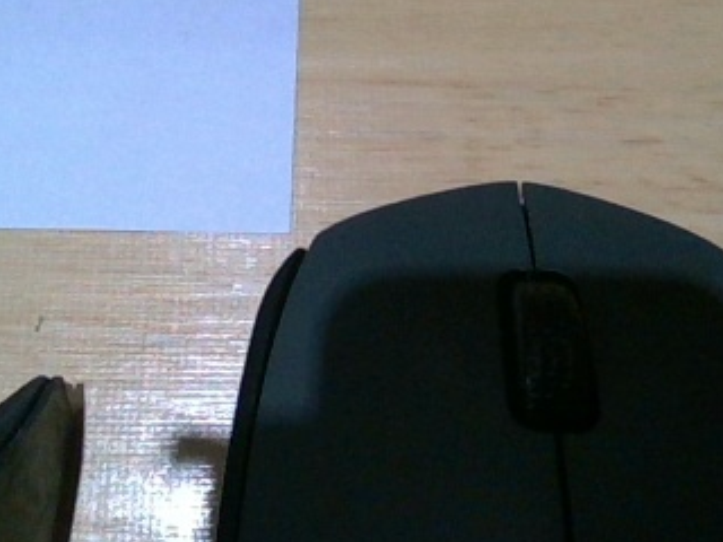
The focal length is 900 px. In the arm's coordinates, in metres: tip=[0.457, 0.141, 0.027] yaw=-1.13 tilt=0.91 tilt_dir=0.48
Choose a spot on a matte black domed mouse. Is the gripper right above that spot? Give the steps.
Matte black domed mouse: at (538, 534)
Going straight down, the gripper lands at: (408, 406)
Gap right in the image ≈ 0.011 m
Gap up in the image ≈ -0.014 m
Image right, in the arm's axes = (cos(yaw), sin(yaw)) = (cos(-1.13), sin(-1.13)) = (0.427, -0.904)
Image up, in the arm's axes = (-sin(yaw), cos(yaw)) = (0.904, 0.427)
Move = gap right × image right + gap up × image up = 0.011 × (0.427, -0.904) + (-0.014) × (0.904, 0.427) = (-0.008, -0.016) m
Target = tip + move = (0.457, 0.141) + (-0.008, -0.016) = (0.449, 0.125) m
Length of the move = √((-0.008)² + (-0.016)²) = 0.018 m
Lined up (within 0.02 m)? 0.018 < 0.02, so yes
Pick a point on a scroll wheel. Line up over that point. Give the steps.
Scroll wheel: at (547, 353)
Going straight down, the gripper lands at: (408, 406)
Gap right in the image ≈ 0.014 m
Gap up in the image ≈ 0.003 m
Image right, in the arm's axes = (cos(yaw), sin(yaw)) = (cos(-1.13), sin(-1.13)) = (0.427, -0.904)
Image up, in the arm's axes = (-sin(yaw), cos(yaw)) = (0.904, 0.427)
Move = gap right × image right + gap up × image up = 0.014 × (0.427, -0.904) + 0.003 × (0.904, 0.427) = (0.009, -0.011) m
Target = tip + move = (0.457, 0.141) + (0.009, -0.011) = (0.466, 0.130) m
Length of the move = √(0.009² + (-0.011)²) = 0.014 m
Already lined up (within 0.02 m)? 0.014 < 0.02, so yes
